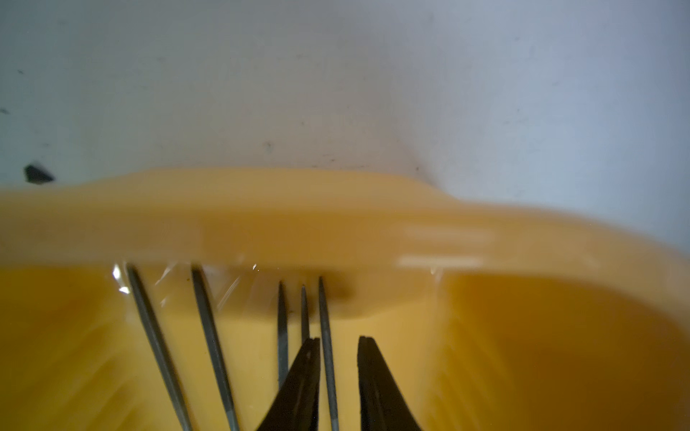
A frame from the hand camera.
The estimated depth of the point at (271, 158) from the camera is 3 inches.
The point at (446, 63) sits 3 inches from the camera.
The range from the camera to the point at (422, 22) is 3 inches.
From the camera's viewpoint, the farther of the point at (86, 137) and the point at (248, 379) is the point at (248, 379).
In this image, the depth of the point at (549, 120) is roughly 3 inches.
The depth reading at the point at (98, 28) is 3 inches.
